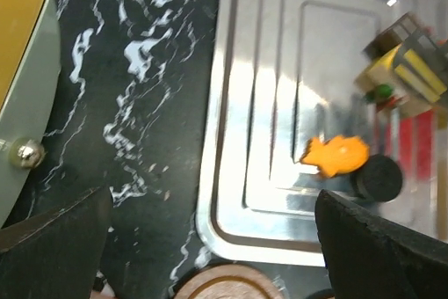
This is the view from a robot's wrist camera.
1. Which way should the gripper move sideways to back away from the orange fish-shaped sweet, left or right, from the camera's view?
Left.
2. With pixel columns counted from the left edge, is the centre column minus the orange fish-shaped sweet's column negative or positive?
Negative.
